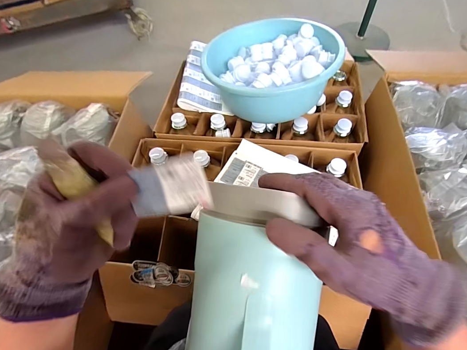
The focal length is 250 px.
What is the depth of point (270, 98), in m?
0.641
